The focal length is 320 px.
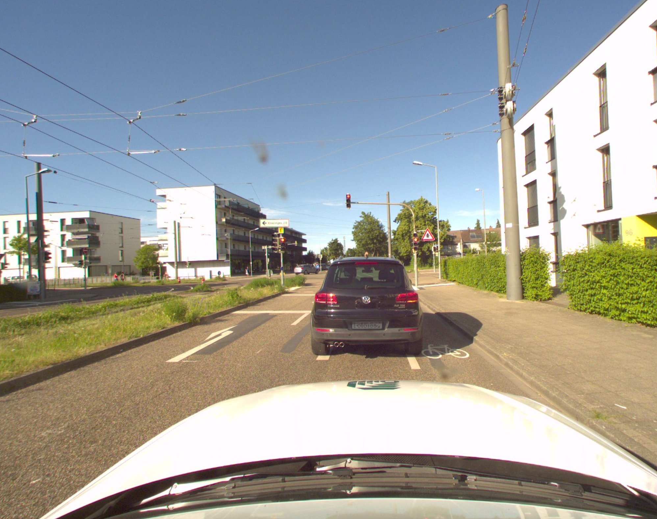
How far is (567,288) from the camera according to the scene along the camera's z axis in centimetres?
780

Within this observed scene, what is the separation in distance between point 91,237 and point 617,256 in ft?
253

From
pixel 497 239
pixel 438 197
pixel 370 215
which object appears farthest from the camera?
pixel 370 215

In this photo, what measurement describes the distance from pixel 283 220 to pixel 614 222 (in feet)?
54.8

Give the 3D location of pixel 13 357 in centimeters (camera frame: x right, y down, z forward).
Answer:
(-461, 144, 540)

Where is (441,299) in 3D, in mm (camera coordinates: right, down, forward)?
(4291, 1475, 11470)

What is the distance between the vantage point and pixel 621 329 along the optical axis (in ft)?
17.3

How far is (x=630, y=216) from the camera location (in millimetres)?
9320

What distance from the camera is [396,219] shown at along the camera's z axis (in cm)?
5174

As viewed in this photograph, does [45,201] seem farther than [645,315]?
Yes

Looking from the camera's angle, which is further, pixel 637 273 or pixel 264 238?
pixel 264 238

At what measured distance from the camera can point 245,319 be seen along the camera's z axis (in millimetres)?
9243

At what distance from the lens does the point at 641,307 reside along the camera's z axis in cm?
550

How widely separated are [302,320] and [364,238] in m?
60.2

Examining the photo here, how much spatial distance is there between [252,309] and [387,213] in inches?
1676

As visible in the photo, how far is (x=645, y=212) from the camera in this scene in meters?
8.78

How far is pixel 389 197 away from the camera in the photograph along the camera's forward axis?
5100 centimetres

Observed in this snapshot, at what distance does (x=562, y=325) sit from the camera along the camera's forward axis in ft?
19.4

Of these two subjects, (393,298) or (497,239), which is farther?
(497,239)

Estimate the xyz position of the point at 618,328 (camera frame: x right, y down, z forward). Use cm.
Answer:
(544, 129, 531)

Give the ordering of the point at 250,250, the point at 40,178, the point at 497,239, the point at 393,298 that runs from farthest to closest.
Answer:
the point at 250,250, the point at 497,239, the point at 40,178, the point at 393,298

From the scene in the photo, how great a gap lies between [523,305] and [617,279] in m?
2.81

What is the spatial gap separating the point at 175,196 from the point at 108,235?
19.1 metres
